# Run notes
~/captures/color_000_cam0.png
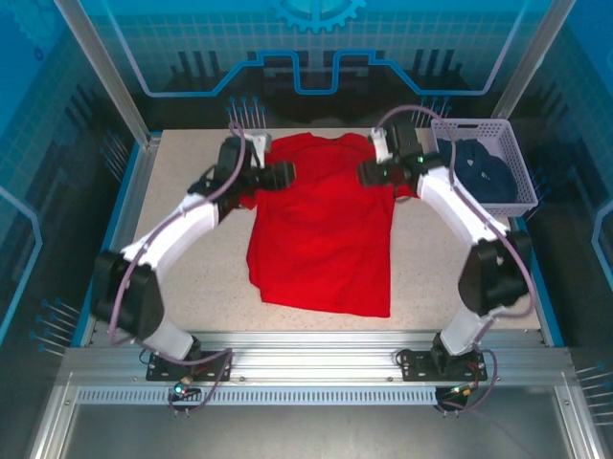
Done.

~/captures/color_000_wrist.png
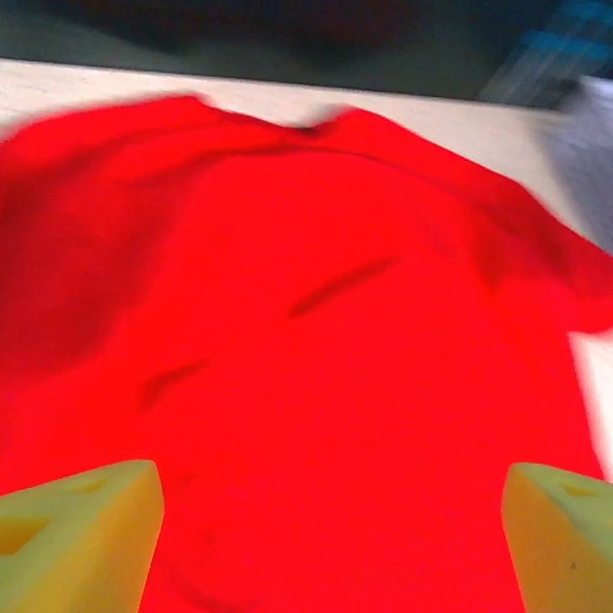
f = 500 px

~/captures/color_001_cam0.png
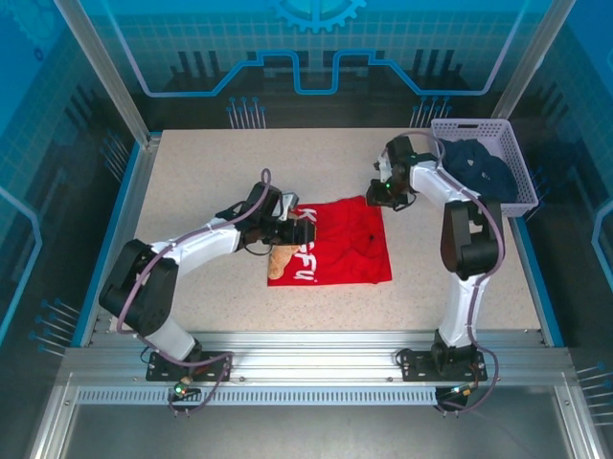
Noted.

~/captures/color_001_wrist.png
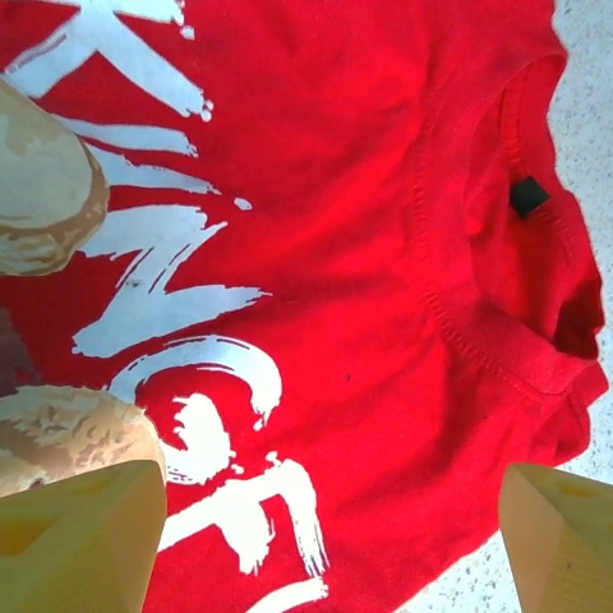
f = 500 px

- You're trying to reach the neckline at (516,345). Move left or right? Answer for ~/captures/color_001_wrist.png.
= right
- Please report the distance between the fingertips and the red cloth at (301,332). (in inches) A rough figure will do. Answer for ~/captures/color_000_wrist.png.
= 10
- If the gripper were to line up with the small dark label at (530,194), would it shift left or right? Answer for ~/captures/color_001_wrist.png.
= right
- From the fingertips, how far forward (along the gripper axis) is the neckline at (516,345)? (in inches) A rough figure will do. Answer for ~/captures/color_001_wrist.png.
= 5
